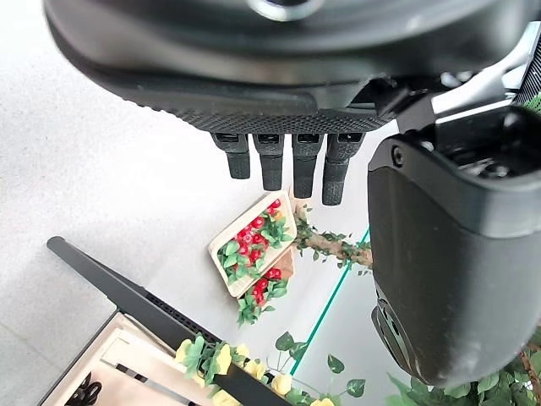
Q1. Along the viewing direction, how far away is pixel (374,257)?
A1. Approx. 4.0in.

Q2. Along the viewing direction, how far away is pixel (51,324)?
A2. Approx. 23.2in.

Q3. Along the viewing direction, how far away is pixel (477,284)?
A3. Approx. 2.4in.

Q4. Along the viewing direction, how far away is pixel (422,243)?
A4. Approx. 2.7in.

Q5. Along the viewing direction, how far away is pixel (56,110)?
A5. Approx. 19.9in.

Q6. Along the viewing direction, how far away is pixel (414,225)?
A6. Approx. 2.7in.

